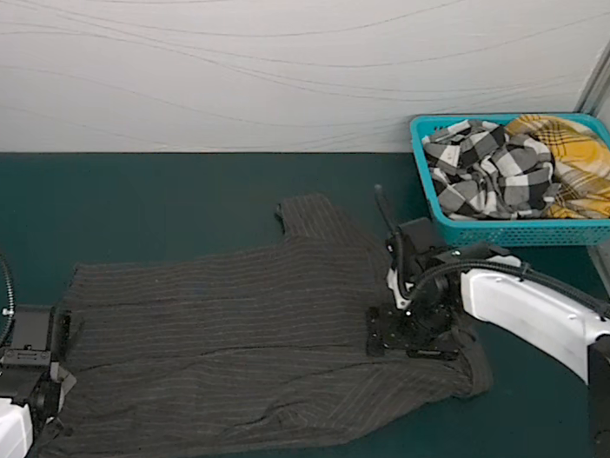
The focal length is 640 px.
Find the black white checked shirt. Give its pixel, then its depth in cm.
(480, 169), 111.8 cm
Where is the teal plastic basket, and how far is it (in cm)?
(553, 179), 105.4 cm
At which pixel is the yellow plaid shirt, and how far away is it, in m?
(589, 181), 1.053 m
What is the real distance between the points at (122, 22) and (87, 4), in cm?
6.2
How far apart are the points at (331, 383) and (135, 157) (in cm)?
58.7
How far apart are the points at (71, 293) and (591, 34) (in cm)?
96.7
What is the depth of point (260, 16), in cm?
103.2
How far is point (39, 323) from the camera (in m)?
0.69
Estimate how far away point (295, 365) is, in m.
0.95
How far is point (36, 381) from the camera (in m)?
0.62
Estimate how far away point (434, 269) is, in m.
0.70
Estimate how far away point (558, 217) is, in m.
1.07
